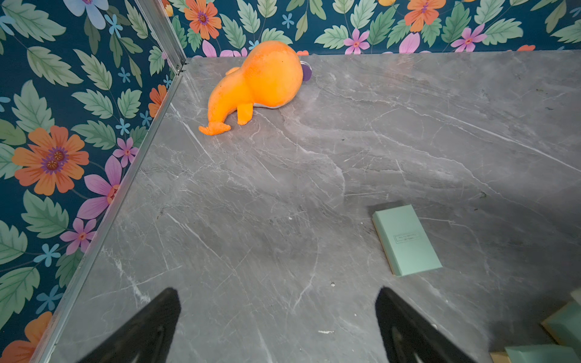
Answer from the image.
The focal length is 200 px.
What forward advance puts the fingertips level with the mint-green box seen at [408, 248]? approx. 13.5 cm
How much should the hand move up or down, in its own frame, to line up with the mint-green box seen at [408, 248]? down by 10.1 cm
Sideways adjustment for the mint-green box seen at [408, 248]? right by 16.4 cm
